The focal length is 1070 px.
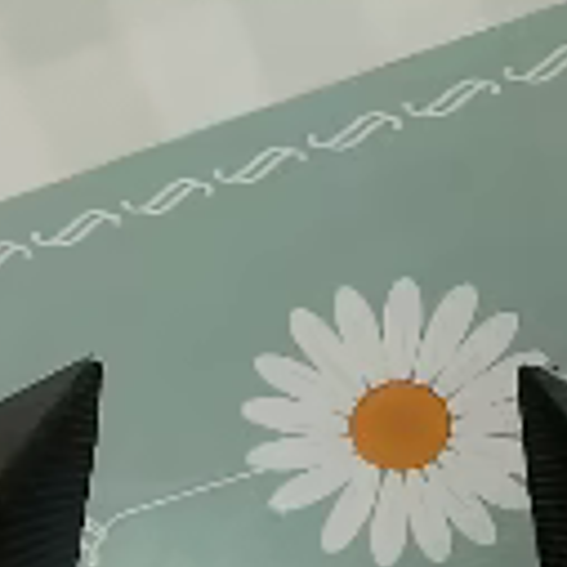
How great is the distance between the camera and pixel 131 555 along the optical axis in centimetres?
43.3

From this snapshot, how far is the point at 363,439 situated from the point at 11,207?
0.511 feet

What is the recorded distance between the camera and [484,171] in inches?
14.56

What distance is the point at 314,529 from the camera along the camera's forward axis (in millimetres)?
424

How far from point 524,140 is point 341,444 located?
0.13 m

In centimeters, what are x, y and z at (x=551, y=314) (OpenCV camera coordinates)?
(9.7, 1.1, 38.8)

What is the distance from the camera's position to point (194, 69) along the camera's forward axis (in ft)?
1.19

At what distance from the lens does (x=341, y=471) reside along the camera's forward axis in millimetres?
415

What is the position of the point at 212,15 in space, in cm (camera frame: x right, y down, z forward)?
(-2.4, -8.9, 35.4)

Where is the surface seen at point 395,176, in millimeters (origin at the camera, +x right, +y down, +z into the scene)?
(39, -37, 372)

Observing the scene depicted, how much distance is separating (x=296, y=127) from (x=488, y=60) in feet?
0.23

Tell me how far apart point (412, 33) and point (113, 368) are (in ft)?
0.54

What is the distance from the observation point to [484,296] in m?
0.39

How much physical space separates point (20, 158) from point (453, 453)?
0.634 feet

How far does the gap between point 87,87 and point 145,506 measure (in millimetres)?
165

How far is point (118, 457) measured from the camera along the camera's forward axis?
418 millimetres

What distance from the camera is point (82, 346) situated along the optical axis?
40.2 centimetres

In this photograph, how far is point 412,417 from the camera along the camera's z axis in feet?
1.33
